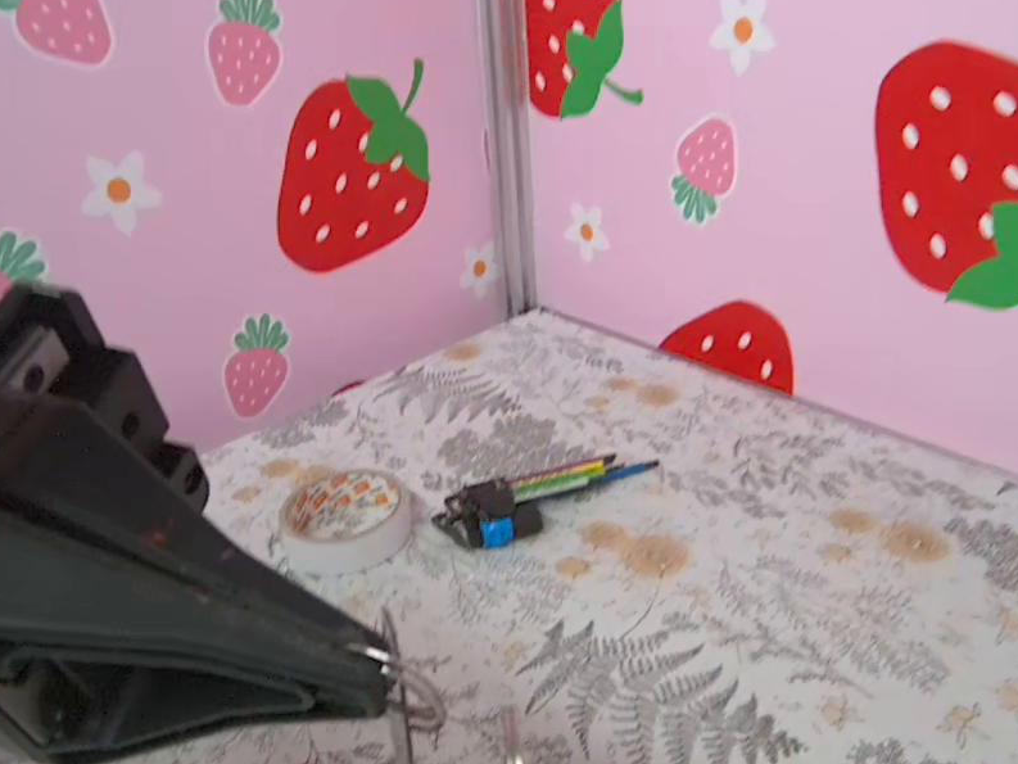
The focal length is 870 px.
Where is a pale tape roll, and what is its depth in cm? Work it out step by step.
Location: (349, 516)
Opposite edges: (283, 535), (412, 509)
Apparent size = √((412 − 283)² + (535 − 509)²) = 132 px
Actual size ≈ 9.1 cm
Depth = focal length × actual size / apparent size = 870 × 9.1 / 132 = 60.0 cm
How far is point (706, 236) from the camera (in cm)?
81.3
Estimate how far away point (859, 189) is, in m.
0.690
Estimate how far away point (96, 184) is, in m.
0.693
